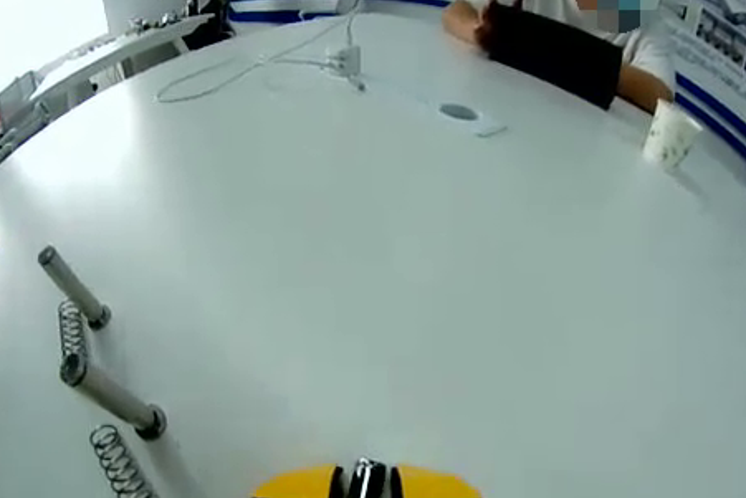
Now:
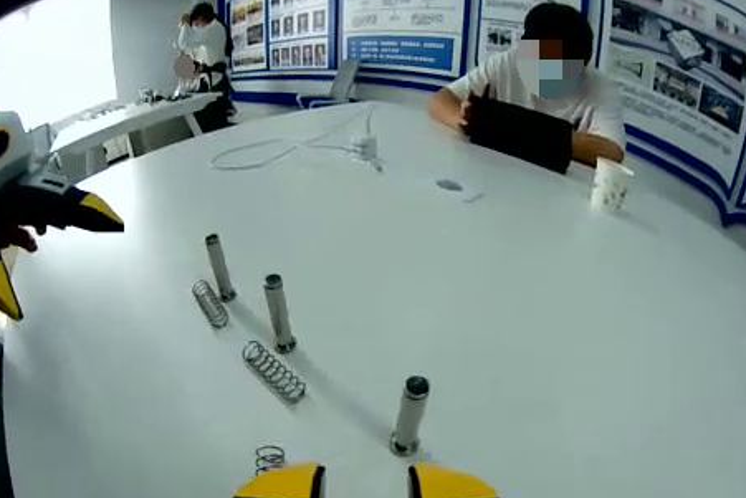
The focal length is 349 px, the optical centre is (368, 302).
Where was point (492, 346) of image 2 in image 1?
[492, 445]
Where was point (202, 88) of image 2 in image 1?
[192, 12]
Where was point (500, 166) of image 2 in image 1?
[528, 90]
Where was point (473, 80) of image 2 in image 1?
out of view
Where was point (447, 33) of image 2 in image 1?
out of view
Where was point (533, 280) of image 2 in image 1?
[578, 289]
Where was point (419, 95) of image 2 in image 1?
[433, 10]
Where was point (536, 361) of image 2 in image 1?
[563, 471]
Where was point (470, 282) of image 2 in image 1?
[475, 293]
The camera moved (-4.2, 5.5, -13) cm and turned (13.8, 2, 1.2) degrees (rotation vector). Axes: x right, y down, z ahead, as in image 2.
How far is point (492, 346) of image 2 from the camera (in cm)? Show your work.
Same point in image 1: (492, 445)
Lens distortion: too large to triangulate
Depth ≈ 24.3 cm
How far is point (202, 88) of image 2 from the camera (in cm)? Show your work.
Same point in image 1: (192, 12)
Lens distortion: too large to triangulate
Depth ≈ 201.5 cm
